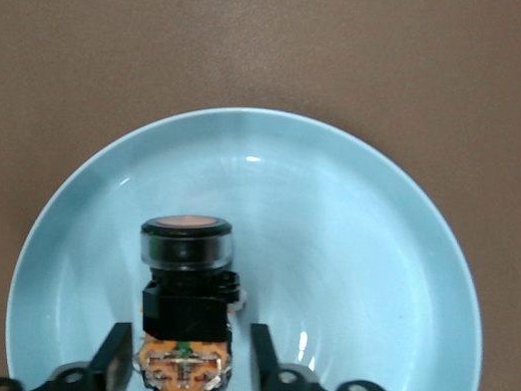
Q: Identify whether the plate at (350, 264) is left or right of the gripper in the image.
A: right
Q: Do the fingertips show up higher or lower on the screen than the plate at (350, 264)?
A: lower
